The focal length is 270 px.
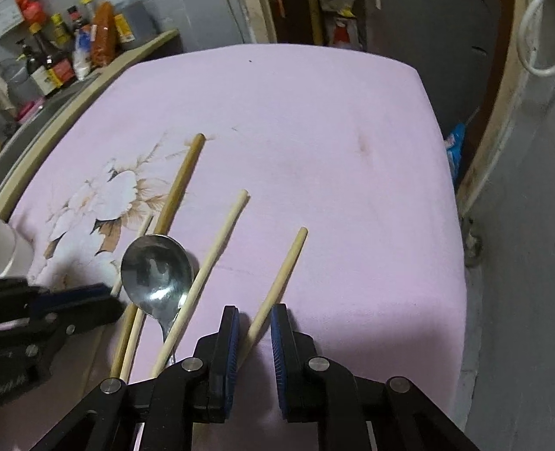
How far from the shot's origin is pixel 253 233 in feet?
0.498

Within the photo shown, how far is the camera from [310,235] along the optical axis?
0.145 m

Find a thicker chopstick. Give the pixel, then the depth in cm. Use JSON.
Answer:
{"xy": [181, 186], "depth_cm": 18.1}

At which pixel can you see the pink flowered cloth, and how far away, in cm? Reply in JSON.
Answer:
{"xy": [298, 130], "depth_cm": 19.7}

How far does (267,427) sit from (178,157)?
0.198 m

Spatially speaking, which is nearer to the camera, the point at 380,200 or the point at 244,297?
the point at 244,297

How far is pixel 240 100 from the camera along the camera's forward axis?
0.762ft

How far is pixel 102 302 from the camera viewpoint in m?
0.128

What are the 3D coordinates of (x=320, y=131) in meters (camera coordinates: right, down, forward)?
(0.034, -0.071, 0.193)

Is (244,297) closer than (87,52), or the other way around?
(244,297)

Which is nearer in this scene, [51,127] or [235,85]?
[235,85]

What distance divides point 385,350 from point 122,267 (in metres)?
0.142

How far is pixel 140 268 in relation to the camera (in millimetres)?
128

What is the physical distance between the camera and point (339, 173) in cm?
16.7

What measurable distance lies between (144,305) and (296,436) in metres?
0.101

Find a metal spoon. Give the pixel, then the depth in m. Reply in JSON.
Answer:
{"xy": [158, 270], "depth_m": 0.130}

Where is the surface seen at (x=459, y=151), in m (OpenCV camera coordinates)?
(0.714, -0.298, 0.830)

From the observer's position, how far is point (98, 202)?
0.620ft

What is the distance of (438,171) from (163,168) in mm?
209

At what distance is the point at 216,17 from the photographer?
0.531m
